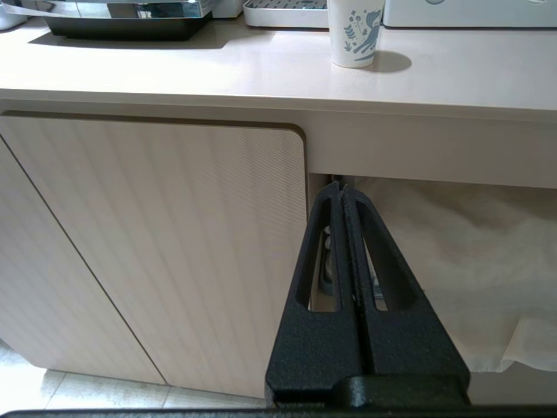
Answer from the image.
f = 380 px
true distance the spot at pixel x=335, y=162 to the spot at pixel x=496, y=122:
18.4 centimetres
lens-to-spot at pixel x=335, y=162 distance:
46.6 centimetres
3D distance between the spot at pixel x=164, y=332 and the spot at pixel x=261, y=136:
57.1 centimetres
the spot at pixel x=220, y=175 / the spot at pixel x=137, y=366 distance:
73.2 centimetres
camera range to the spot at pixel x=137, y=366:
99.6 centimetres
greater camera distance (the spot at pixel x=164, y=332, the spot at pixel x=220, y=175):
the spot at pixel x=164, y=332
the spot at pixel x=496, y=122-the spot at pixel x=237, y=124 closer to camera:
the spot at pixel x=496, y=122
